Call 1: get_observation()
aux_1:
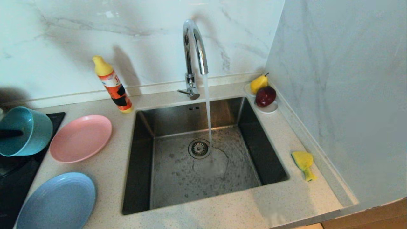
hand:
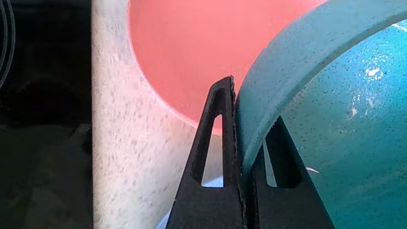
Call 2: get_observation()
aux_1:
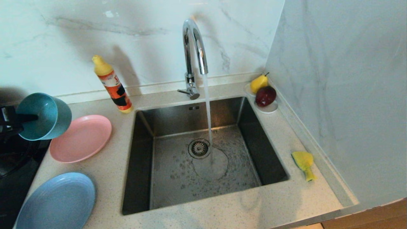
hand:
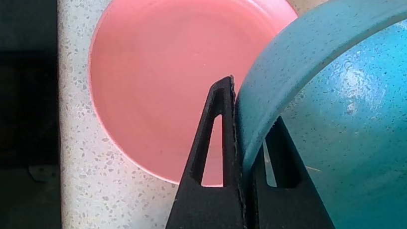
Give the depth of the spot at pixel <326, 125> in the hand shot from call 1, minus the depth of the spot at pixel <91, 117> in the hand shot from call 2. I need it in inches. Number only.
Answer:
-5.2
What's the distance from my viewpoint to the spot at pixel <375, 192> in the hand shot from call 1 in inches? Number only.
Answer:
6.5
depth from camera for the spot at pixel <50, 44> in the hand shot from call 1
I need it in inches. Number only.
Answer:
11.1
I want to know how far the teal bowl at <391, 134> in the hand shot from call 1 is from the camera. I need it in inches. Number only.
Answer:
6.3
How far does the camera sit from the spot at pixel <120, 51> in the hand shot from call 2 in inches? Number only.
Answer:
11.6
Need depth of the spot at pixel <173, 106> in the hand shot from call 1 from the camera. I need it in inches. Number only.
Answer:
11.1
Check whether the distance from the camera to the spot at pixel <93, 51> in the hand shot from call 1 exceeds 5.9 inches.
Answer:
yes
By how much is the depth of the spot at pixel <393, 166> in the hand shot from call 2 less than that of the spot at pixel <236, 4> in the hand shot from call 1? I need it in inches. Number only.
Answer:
6.3
